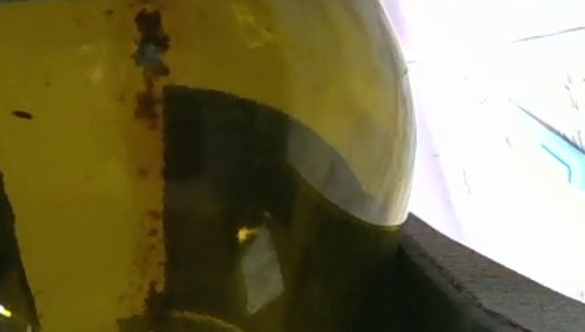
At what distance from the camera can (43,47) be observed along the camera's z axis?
0.073 metres

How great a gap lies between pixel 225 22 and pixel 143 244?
1.09 inches

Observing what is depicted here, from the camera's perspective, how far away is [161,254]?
0.265 feet

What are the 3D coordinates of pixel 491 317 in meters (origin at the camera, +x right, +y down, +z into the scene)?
(0.022, 0.017, 0.082)

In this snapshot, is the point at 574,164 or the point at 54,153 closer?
the point at 54,153

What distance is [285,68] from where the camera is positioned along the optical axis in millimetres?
81

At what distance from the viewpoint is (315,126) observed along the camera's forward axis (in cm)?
8.6

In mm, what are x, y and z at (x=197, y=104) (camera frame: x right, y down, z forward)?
(-11, -7, 77)

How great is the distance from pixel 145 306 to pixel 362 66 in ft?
0.134

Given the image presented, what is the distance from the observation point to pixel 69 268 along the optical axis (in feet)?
0.259

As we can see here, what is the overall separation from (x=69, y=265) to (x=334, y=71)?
0.040 m

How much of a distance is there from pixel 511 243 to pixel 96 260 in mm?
556

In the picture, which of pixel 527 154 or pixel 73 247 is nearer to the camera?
pixel 73 247

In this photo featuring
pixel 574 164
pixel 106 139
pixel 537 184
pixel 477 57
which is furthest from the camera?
pixel 477 57

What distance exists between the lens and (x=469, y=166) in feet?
2.128

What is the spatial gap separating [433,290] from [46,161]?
0.052 metres

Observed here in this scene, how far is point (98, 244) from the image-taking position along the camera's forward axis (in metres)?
0.079

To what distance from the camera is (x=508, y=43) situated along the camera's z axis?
52.0 centimetres

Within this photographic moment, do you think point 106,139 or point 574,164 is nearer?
point 106,139

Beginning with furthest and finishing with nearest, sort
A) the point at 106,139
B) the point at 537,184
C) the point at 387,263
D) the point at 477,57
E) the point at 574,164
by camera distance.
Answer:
1. the point at 477,57
2. the point at 537,184
3. the point at 574,164
4. the point at 387,263
5. the point at 106,139

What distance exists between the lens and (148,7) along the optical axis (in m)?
0.072

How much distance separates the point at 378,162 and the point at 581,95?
1.271ft

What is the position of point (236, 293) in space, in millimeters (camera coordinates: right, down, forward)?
(-7, 16, 86)
